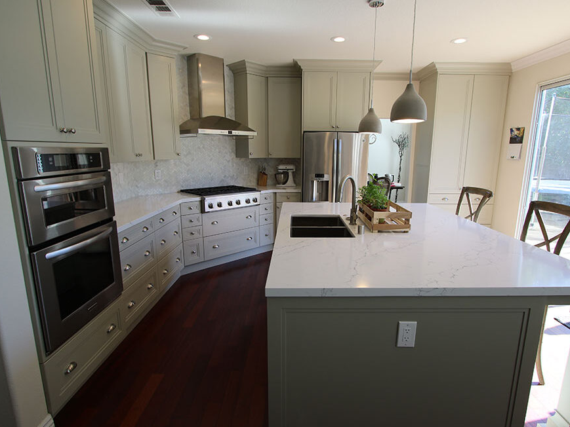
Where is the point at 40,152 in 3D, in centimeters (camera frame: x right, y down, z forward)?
(-112, -28, 150)

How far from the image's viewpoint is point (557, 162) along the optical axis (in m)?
3.44

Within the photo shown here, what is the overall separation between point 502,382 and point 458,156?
364 centimetres

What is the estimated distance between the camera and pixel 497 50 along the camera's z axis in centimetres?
352

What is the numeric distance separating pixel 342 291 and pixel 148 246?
2072 millimetres

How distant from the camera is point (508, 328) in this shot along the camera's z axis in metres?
1.27

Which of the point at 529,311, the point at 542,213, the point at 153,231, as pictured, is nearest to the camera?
the point at 529,311

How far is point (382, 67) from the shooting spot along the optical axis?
14.3ft

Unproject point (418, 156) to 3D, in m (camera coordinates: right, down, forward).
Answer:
(2.04, -0.87, 4.79)

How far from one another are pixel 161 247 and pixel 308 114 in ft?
8.42

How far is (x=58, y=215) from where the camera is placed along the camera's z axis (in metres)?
1.62

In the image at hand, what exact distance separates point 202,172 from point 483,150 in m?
3.80

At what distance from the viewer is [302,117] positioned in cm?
429

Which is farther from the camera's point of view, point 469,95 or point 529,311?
point 469,95

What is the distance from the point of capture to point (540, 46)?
3.33 m

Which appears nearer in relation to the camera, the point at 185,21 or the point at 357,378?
the point at 357,378

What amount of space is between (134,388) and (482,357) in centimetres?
187

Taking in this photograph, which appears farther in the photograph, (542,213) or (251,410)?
(542,213)

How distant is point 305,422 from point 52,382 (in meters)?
1.25

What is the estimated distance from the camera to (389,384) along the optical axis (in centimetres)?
132

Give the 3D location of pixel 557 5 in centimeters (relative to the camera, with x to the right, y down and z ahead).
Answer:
(215, -164, 244)

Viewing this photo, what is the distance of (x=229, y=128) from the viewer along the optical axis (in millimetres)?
3749

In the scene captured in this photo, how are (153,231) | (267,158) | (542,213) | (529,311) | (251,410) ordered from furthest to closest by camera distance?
(267,158) → (542,213) → (153,231) → (251,410) → (529,311)
